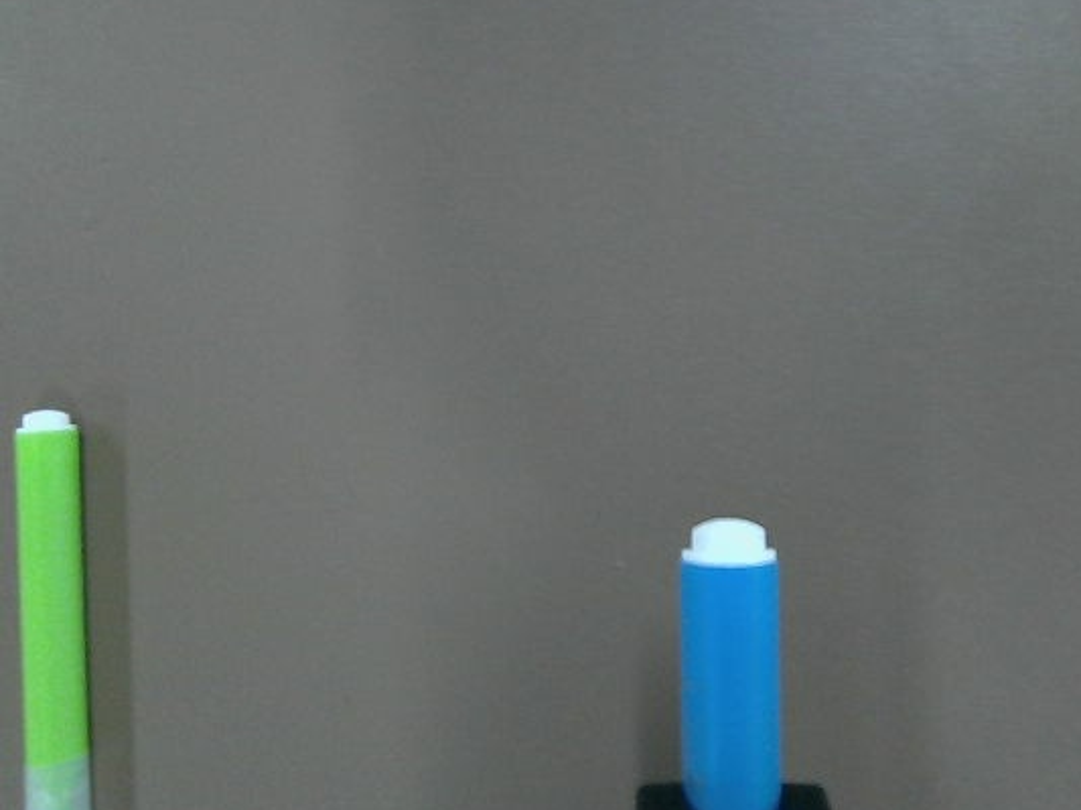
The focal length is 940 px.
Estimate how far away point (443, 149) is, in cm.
26.9
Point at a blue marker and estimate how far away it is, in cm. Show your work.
Position in the image: (741, 658)
Endpoints: (682, 668), (777, 668)
Span in the image = 777 - 682 = 95 px
Actual span ≈ 1.8 cm
Depth = focal length * actual span / span in the image = 940 * 1.8 / 95 = 17.8 cm
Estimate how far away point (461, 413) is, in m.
0.260
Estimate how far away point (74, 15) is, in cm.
29.2
